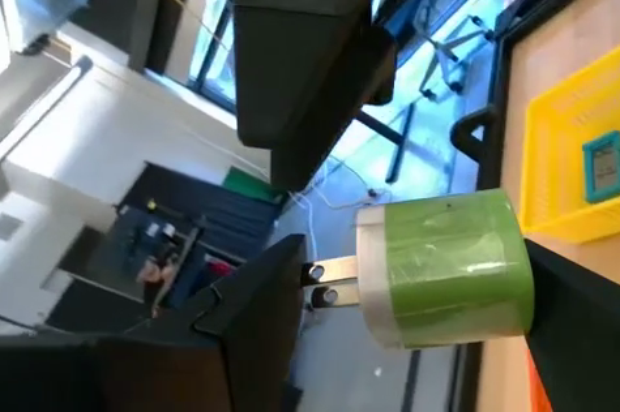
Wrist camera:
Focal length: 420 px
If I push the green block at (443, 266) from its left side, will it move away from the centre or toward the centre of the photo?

away from the centre

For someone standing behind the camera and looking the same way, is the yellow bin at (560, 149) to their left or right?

right

